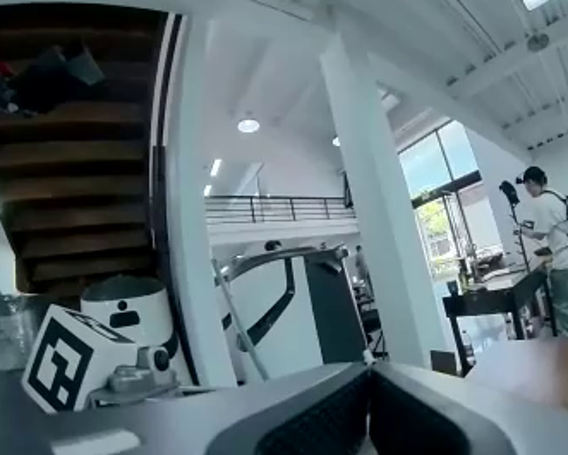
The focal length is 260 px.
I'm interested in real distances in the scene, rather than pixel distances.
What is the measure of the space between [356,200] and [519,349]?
3.387 feet

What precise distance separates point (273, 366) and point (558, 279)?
216.7 cm

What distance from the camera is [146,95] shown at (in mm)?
1624

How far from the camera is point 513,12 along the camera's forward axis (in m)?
1.19

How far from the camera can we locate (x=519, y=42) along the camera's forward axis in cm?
143.0

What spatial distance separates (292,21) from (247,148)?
17.324 feet

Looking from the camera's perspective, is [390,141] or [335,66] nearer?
[390,141]

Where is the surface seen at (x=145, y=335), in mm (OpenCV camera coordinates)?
(-788, 570, 1379)

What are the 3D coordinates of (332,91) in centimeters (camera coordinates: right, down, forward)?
(26.1, -85.4, 151.6)

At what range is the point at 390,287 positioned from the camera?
1.15 metres

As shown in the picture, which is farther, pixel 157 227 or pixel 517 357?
pixel 157 227

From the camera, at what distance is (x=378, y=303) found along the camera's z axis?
1.23 m

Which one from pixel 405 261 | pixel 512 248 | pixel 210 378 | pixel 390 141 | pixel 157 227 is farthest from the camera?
pixel 512 248

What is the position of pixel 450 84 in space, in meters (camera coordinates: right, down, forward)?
(1.654, -1.572, 2.161)

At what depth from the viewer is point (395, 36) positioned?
1700 millimetres

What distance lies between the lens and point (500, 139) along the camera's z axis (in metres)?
2.84

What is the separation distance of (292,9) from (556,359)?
2024mm

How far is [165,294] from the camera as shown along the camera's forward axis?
1.62 m

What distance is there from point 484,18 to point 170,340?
3.21m

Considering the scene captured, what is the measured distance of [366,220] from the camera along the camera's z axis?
1.28m

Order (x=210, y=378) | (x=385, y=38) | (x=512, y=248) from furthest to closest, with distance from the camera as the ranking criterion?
(x=512, y=248) > (x=385, y=38) > (x=210, y=378)

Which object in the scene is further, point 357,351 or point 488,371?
point 357,351

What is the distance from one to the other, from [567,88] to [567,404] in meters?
4.05
